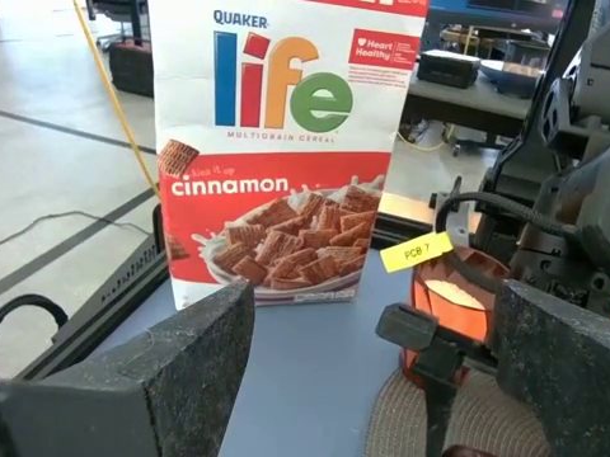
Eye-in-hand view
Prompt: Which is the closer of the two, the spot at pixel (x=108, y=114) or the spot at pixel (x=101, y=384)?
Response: the spot at pixel (x=101, y=384)

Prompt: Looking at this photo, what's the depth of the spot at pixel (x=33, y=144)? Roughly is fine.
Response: approximately 2.7 metres

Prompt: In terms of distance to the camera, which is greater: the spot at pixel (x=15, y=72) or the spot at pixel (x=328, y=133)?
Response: the spot at pixel (x=15, y=72)

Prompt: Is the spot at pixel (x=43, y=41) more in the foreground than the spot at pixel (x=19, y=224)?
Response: nope

